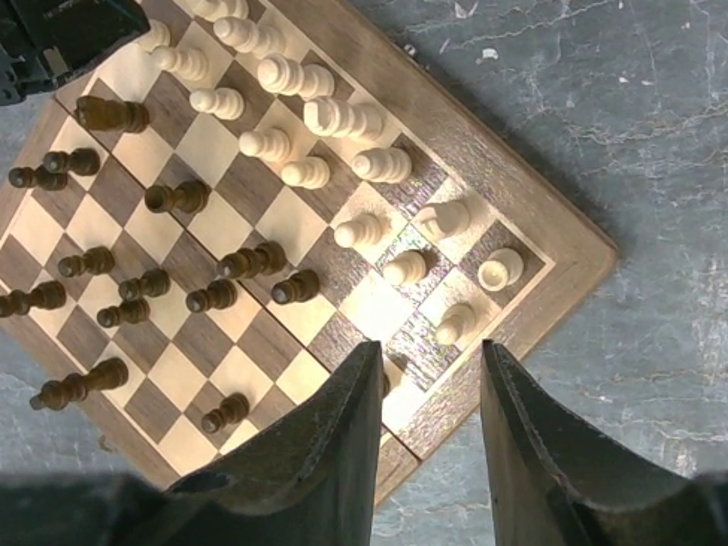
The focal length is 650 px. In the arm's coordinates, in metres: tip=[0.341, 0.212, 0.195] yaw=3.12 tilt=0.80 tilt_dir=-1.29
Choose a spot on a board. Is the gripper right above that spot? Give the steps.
Board: pixel (258, 348)
Spot straight below the gripper: (533, 278)
Error right in the picture ≈ -0.147 m
Error up in the picture ≈ -0.041 m
Picture right, in the arm's axes = (cos(yaw), sin(yaw)) = (cos(3.12), sin(3.12)) = (-1.000, 0.022)
Picture up, in the arm's axes = (-sin(yaw), cos(yaw)) = (-0.022, -1.000)
Move = error right · picture right + error up · picture up = -0.147 · (-1.000, 0.022) + (-0.041) · (-0.022, -1.000) = (0.148, 0.038) m
Target = tip + move = (0.341, 0.212) + (0.148, 0.038) = (0.489, 0.250) m
Distance to move = √(0.148² + 0.038²) = 0.153 m
Lined up (within 0.02 m)? 0.153 ≥ 0.02, so no
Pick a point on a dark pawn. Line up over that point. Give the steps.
Dark pawn: pixel (299, 288)
Spot straight below the gripper: (533, 278)
Error right in the picture ≈ -0.112 m
Error up in the picture ≈ -0.005 m
Picture right, in the arm's axes = (cos(yaw), sin(yaw)) = (cos(3.12), sin(3.12)) = (-1.000, 0.022)
Picture up, in the arm's axes = (-sin(yaw), cos(yaw)) = (-0.022, -1.000)
Move = error right · picture right + error up · picture up = -0.112 · (-1.000, 0.022) + (-0.005) · (-0.022, -1.000) = (0.112, 0.003) m
Target = tip + move = (0.341, 0.212) + (0.112, 0.003) = (0.453, 0.215) m
Distance to move = √(0.112² + 0.003²) = 0.112 m
Lined up to begin with (within 0.02 m)? 0.112 ≥ 0.02, so no
